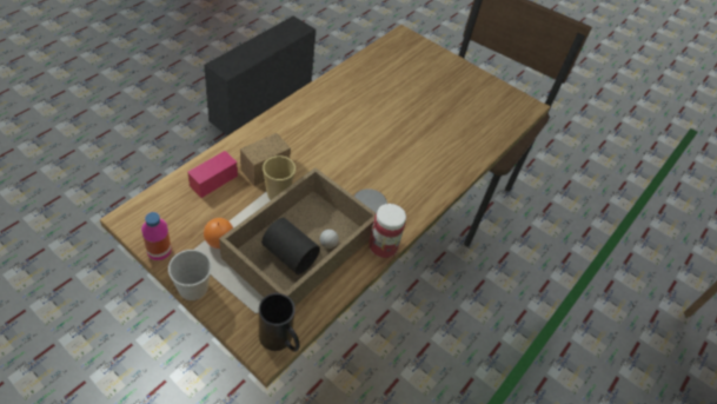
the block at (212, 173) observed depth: 4.7 ft
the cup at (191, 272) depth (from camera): 4.3 ft
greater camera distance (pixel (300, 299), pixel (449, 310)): Pixel (449, 310)
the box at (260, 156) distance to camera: 4.8 ft
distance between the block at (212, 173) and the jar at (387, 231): 1.5 ft
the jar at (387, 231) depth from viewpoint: 4.3 ft
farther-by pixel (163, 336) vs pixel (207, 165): 2.1 ft
